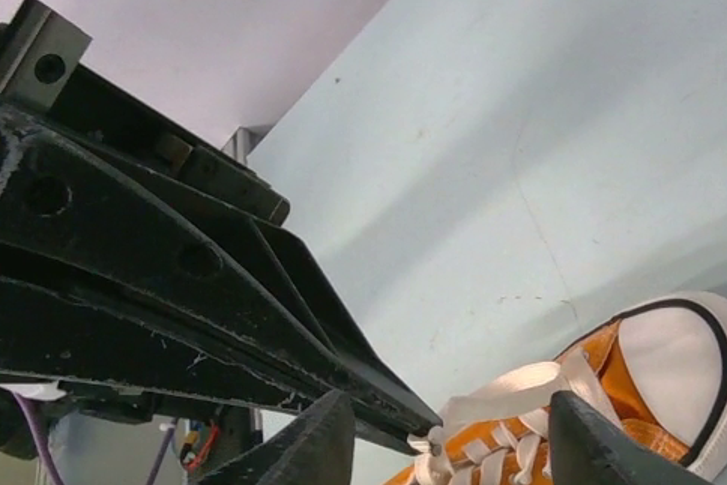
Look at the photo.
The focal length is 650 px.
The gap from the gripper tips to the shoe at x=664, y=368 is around 15.1 cm.
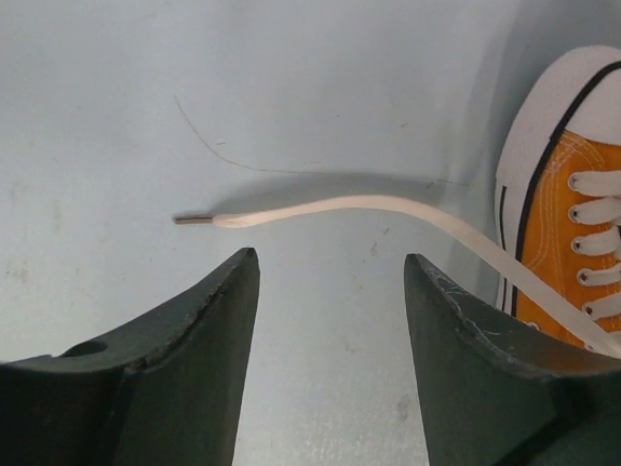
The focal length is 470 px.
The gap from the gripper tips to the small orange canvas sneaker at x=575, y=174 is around 15.0 cm.
